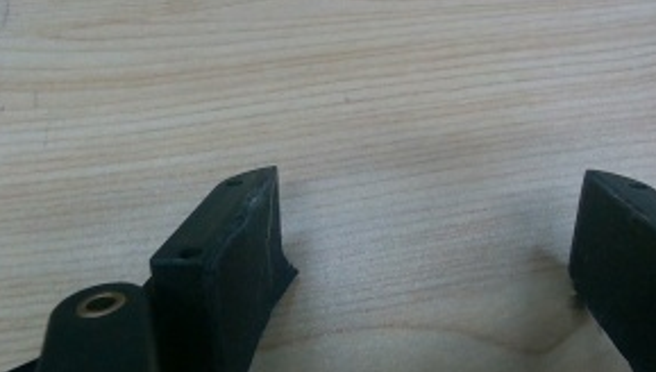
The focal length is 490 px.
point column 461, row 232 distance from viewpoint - 10.9cm
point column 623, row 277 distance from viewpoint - 7.2cm
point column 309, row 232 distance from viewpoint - 11.3cm
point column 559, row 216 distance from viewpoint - 10.8cm
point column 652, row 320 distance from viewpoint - 6.5cm
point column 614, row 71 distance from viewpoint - 12.6cm
